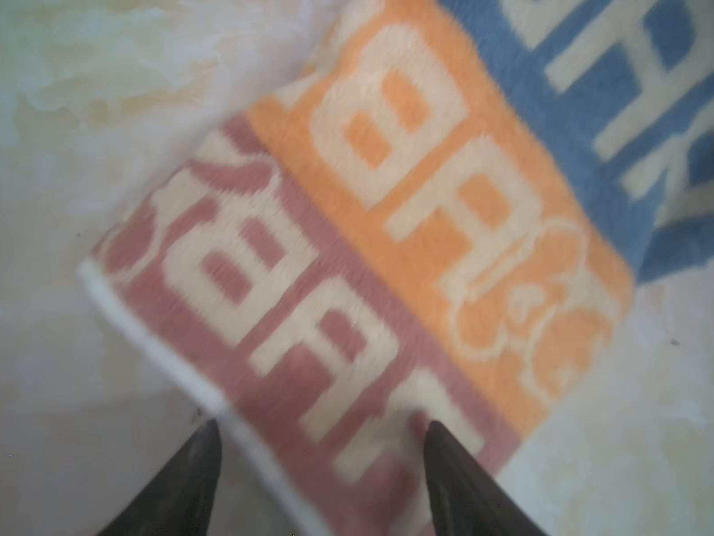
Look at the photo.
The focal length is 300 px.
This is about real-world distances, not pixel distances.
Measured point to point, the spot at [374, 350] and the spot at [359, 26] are 92 mm apart.
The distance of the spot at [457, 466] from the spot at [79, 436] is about 114 mm.
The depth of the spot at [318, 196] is 97 mm.
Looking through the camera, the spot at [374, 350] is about 102 mm away.
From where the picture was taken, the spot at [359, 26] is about 87 mm away.
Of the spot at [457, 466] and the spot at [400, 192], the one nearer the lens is the spot at [457, 466].
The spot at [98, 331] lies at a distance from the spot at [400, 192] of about 113 mm.
